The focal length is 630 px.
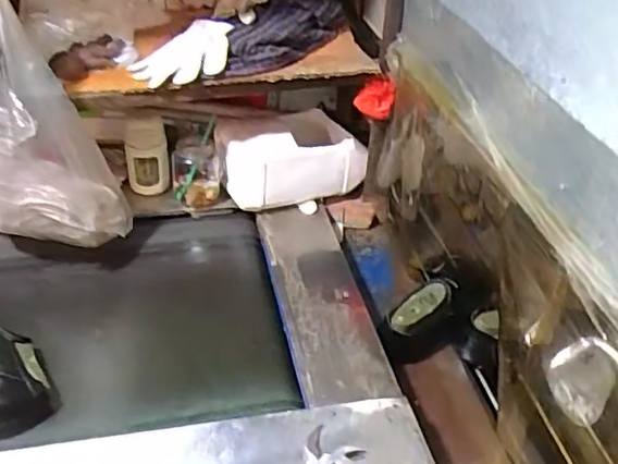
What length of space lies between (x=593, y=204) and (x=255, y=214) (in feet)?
2.191

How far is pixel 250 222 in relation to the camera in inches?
45.62

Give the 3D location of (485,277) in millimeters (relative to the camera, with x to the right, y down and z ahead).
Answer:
(298, 76, 1069)

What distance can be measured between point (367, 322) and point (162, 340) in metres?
0.311

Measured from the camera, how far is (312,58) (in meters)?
1.077

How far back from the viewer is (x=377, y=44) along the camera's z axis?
114.3 cm

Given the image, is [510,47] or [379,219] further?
[379,219]

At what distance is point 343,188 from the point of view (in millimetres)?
1205

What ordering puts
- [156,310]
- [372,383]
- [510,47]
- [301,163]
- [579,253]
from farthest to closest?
[301,163]
[156,310]
[372,383]
[510,47]
[579,253]

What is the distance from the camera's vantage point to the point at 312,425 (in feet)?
2.607

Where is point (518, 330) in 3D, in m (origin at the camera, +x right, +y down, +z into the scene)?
(0.317, 0.149, 0.960)

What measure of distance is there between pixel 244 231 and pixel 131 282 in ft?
0.731

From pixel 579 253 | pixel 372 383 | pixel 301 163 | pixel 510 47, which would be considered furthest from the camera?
pixel 301 163

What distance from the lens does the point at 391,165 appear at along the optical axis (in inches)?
46.25

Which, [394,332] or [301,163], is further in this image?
[301,163]

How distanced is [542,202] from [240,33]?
1.905 feet

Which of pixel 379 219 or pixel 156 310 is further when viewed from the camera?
pixel 379 219

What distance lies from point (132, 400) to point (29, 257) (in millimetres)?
352

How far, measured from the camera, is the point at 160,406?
0.859 metres

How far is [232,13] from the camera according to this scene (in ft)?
3.623

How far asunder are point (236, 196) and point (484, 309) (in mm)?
487

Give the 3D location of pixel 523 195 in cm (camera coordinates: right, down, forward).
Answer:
(24.4, -4.1, 72.1)

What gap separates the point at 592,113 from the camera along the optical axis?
597 millimetres
